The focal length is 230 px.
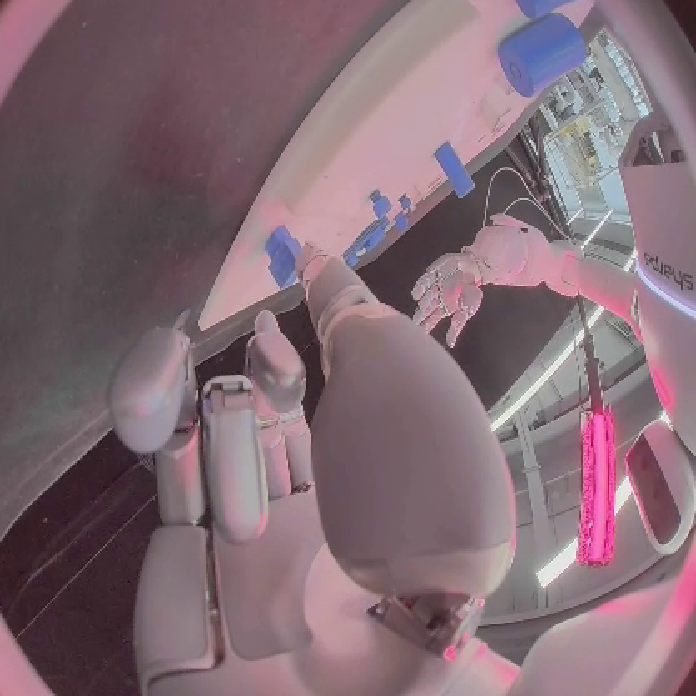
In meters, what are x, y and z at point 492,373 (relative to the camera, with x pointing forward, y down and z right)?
(1.278, 0.125, 0.924)

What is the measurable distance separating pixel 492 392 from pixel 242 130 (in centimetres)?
162.3

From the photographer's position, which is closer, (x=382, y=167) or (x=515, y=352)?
(x=382, y=167)

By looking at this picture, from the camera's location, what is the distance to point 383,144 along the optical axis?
95 millimetres

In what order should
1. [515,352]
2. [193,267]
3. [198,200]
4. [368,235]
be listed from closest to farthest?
[198,200], [193,267], [368,235], [515,352]

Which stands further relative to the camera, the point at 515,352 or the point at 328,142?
the point at 515,352

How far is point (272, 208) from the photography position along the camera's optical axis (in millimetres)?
106

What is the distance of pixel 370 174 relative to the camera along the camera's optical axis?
117mm

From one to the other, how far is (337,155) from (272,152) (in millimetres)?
28

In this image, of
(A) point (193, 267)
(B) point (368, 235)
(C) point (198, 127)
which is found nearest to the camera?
(C) point (198, 127)

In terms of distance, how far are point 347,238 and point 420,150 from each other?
14.6 cm

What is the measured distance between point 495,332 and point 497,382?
27.5 centimetres

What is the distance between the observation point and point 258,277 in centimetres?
17.2

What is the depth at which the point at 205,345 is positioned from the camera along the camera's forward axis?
21.8 centimetres

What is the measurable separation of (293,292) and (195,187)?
277 mm

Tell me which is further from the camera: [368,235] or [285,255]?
[368,235]

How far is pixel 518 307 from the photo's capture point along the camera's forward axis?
1.178 meters

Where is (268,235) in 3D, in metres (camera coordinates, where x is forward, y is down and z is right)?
(0.128, -0.056, -0.048)

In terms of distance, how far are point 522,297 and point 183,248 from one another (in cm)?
160.2

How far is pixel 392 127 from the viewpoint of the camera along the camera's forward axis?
0.085 meters

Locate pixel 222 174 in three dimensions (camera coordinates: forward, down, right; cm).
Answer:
(6.9, -5.5, -4.7)

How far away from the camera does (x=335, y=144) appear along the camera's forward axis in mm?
78

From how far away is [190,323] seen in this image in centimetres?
14.3
